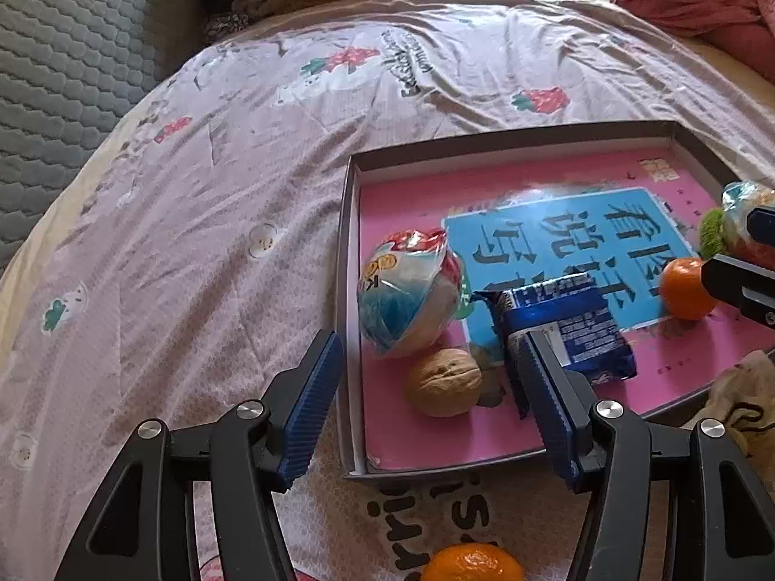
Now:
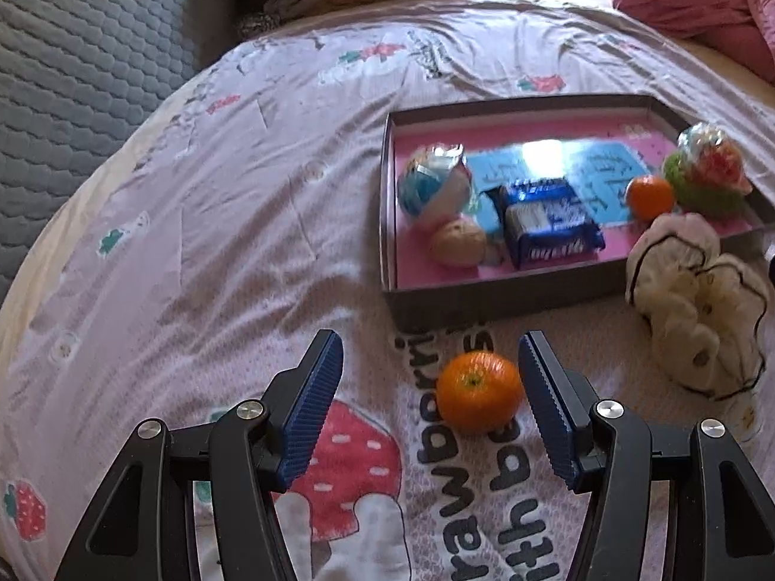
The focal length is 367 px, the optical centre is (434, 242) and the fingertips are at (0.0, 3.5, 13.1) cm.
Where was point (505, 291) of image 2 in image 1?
[507, 469]
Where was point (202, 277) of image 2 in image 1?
[138, 392]
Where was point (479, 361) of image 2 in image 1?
[471, 564]
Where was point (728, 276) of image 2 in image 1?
out of view
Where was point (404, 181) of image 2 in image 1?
[366, 296]
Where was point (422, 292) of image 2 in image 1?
[399, 476]
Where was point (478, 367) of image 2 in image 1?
[470, 577]
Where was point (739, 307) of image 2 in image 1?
out of view
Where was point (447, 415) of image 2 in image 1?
out of view
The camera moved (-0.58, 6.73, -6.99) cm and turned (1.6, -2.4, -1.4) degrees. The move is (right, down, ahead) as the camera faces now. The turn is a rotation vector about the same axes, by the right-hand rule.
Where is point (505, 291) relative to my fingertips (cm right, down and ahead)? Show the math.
Match in image 1: (507, 469)
Lens distortion: too large to triangulate
Depth by eye ≈ 19.0 cm
Right of the camera = (x - centre x) · depth / focal length = (505 - 434) · 19.0 / 367 = 3.7 cm
Down from the camera = (y - centre y) · depth / focal length = (291 - 242) · 19.0 / 367 = 2.5 cm
From the fingertips = (right, down, depth) - fingertips = (3.7, 2.5, 19.0) - (0.0, 3.5, 13.1) = (3.7, -1.0, 5.9) cm
If I closed now, would that point be between the fingertips? no
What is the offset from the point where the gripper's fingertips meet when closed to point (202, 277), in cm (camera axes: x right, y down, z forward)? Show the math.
Match in image 1: (138, 392)
Lens distortion: too large to triangulate
Depth by eye ≈ 24.0 cm
Right of the camera ≈ -17.7 cm
Down from the camera ≈ 2.6 cm
From the fingertips = (right, down, depth) - fingertips = (-17.7, 2.6, 24.0) - (0.0, 3.5, 13.1) = (-17.7, -0.9, 10.9) cm
If I closed now, would that point be between the fingertips? no
